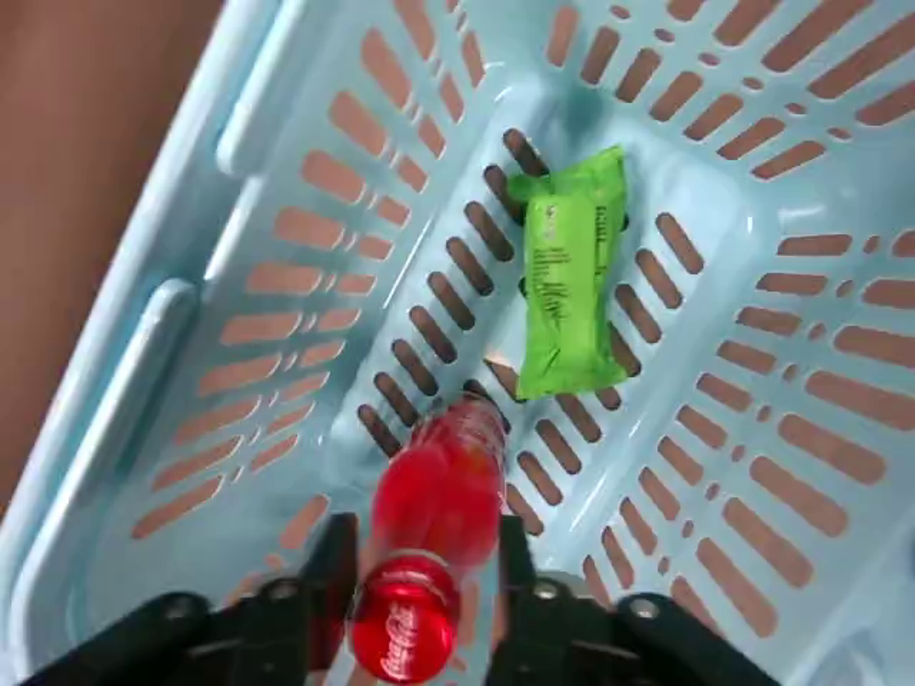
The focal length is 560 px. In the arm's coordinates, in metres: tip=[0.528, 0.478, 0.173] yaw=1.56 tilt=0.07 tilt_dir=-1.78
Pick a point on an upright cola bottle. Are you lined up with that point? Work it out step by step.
Upright cola bottle: at (429, 506)
Spot straight below the gripper: (429, 539)
Error right in the image ≈ -0.001 m
Error up in the image ≈ 0.005 m
Image right, in the arm's axes = (cos(yaw), sin(yaw)) = (cos(1.56), sin(1.56)) = (0.011, 1.000)
Image up, in the arm's axes = (-sin(yaw), cos(yaw)) = (-1.000, 0.011)
Move = error right × image right + error up × image up = -0.001 × (0.011, 1.000) + 0.005 × (-1.000, 0.011) = (-0.005, -0.001) m
New position = tip + move = (0.528, 0.478) + (-0.005, -0.001) = (0.523, 0.477) m
Distance to move = √((-0.005)² + (-0.001)²) = 0.005 m
Lined up (within 0.02 m)? 0.005 < 0.02, so yes
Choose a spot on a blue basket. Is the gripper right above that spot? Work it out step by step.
Blue basket: at (152, 373)
Spot straight below the gripper: (429, 539)
Error right in the image ≈ -0.076 m
Error up in the image ≈ 0.047 m
Image right, in the arm's axes = (cos(yaw), sin(yaw)) = (cos(1.56), sin(1.56)) = (0.011, 1.000)
Image up, in the arm's axes = (-sin(yaw), cos(yaw)) = (-1.000, 0.011)
Move = error right × image right + error up × image up = -0.076 × (0.011, 1.000) + 0.047 × (-1.000, 0.011) = (-0.048, -0.075) m
New position = tip + move = (0.528, 0.478) + (-0.048, -0.075) = (0.480, 0.403) m
Distance to move = √((-0.048)² + (-0.075)²) = 0.089 m
Lined up (within 0.02 m)? 0.089 ≥ 0.02, so no
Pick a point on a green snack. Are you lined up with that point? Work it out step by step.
Green snack: at (569, 293)
Spot straight below the gripper: (429, 539)
Error right in the image ≈ 0.053 m
Error up in the image ≈ 0.068 m
Image right, in the arm's axes = (cos(yaw), sin(yaw)) = (cos(1.56), sin(1.56)) = (0.011, 1.000)
Image up, in the arm's axes = (-sin(yaw), cos(yaw)) = (-1.000, 0.011)
Move = error right × image right + error up × image up = 0.053 × (0.011, 1.000) + 0.068 × (-1.000, 0.011) = (-0.067, 0.054) m
New position = tip + move = (0.528, 0.478) + (-0.067, 0.054) = (0.461, 0.532) m
Distance to move = √((-0.067)² + 0.054²) = 0.086 m
Lined up (within 0.02 m)? 0.086 ≥ 0.02, so no
